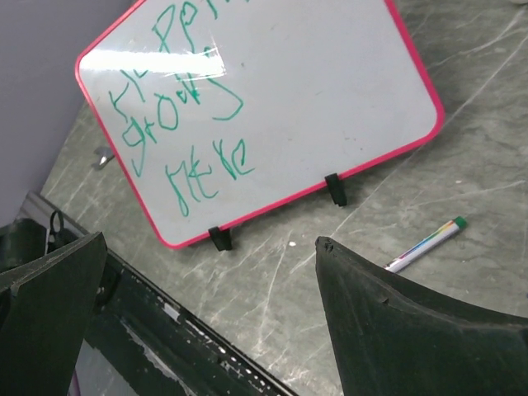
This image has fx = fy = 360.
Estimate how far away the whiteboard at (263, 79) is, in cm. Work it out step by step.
Actual size ≈ 34.8 cm
Edges: (112, 145), (401, 20)
Size in the image = sqrt((401 - 112)^2 + (145 - 20)^2) = 315 px
Depth = focal length * actual size / size in the image = 360 * 34.8 / 315 = 39.8 cm
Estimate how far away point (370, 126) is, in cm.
34.0
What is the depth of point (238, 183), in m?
0.41
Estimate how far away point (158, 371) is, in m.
0.45
